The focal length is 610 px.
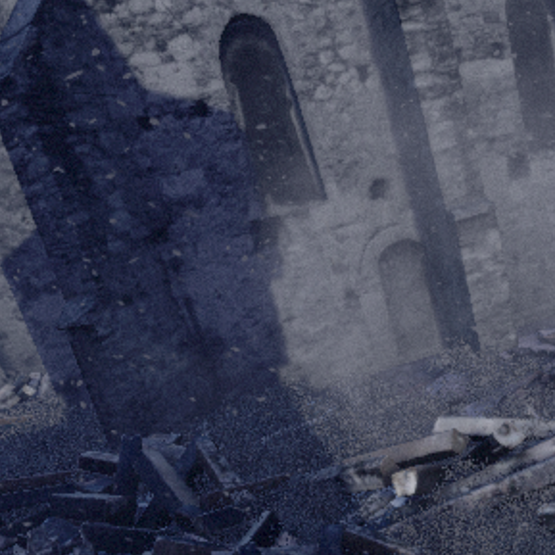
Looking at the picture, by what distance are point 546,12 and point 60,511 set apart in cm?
1004

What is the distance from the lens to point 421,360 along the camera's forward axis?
980 cm

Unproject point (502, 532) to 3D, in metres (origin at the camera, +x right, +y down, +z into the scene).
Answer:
(1.61, 1.83, 4.00)

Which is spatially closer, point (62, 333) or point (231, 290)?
point (231, 290)

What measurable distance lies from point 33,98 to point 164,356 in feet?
11.2

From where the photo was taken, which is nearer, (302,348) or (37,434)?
(302,348)

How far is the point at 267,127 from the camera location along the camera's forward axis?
9.79 metres

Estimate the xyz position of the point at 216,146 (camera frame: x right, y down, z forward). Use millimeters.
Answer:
(-773, -1739, 9423)

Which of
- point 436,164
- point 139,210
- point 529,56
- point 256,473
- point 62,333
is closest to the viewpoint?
point 256,473

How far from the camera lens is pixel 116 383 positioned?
27.1 feet

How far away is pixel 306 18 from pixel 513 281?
500cm

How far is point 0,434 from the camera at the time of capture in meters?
11.8

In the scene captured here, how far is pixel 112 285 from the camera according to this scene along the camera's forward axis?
855cm

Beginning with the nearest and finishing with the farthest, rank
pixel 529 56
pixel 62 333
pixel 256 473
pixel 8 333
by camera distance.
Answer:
1. pixel 256 473
2. pixel 529 56
3. pixel 62 333
4. pixel 8 333

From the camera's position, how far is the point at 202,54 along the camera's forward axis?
9336mm

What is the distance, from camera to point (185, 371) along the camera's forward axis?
9247 mm

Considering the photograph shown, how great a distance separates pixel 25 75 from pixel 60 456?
5003mm

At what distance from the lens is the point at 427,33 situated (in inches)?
330

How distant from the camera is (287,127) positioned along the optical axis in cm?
981

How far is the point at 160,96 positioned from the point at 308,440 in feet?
17.3

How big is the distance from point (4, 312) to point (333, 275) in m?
9.41

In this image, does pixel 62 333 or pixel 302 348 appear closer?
pixel 302 348

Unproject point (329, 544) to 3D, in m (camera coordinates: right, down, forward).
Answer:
(0.39, 2.04, 4.42)
